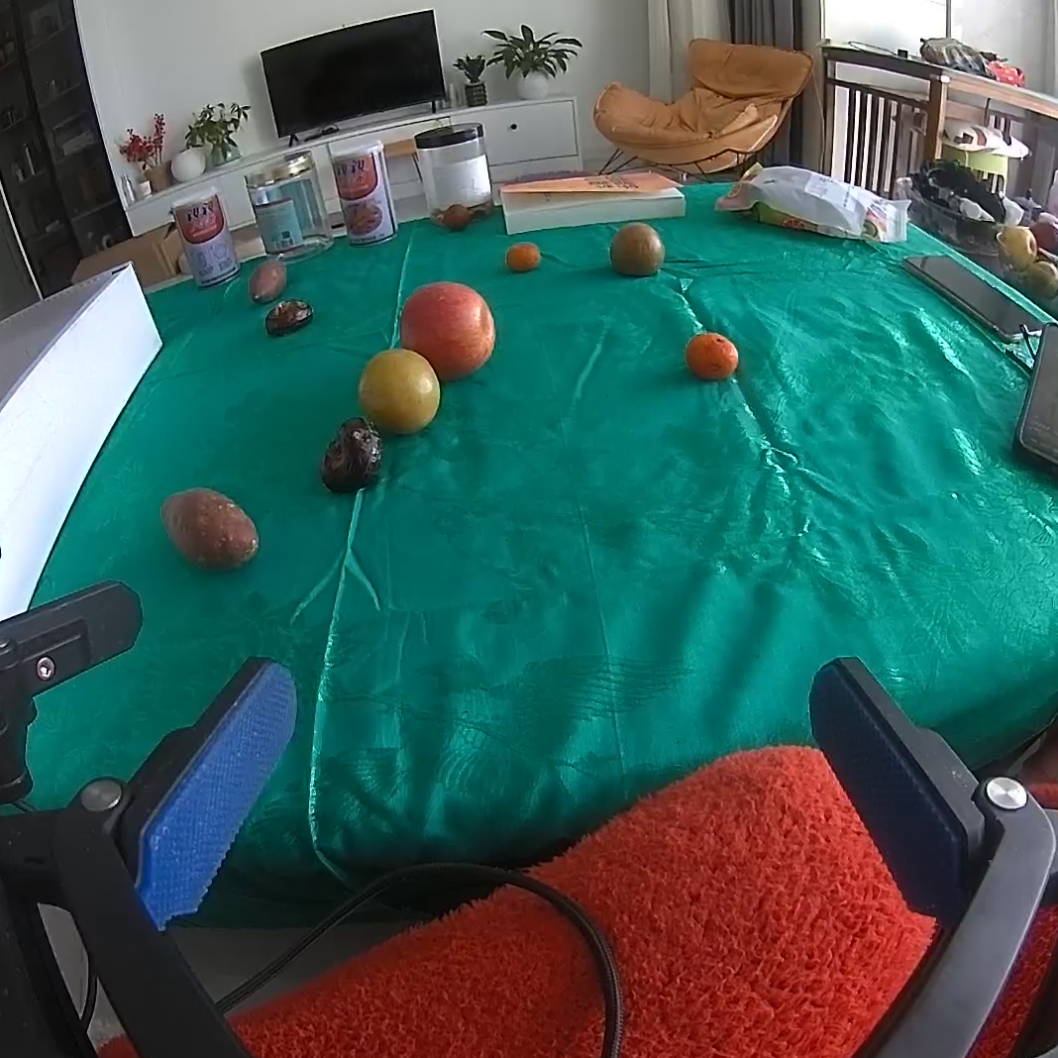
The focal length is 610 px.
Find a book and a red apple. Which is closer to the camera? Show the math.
Book: pixel (630, 195), depth ≈ 63.5 cm
Red apple: pixel (449, 321), depth ≈ 37.4 cm
Comparison: 37.4 < 63.5
Closer to the camera: red apple
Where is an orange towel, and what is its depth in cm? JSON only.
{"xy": [757, 924], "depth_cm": 11.7}
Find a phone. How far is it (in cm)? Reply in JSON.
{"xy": [949, 276], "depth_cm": 48.6}
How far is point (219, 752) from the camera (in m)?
0.08
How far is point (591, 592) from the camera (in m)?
0.27
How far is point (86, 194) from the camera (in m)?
2.31
